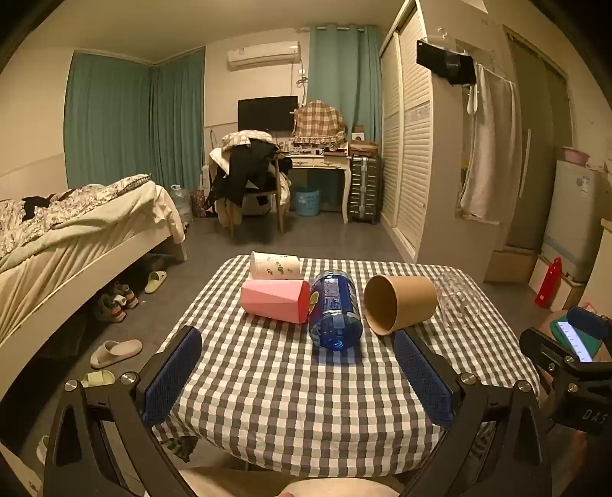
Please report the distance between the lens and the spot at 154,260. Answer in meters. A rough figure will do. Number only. 1.6
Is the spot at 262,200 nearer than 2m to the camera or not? No.
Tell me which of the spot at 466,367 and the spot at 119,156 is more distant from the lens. spot at 119,156
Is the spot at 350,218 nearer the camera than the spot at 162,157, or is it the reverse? spot at 350,218
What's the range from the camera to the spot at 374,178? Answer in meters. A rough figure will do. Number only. 2.2
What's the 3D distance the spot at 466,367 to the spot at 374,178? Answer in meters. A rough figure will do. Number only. 2.3
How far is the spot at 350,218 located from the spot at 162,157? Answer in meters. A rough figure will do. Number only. 2.9
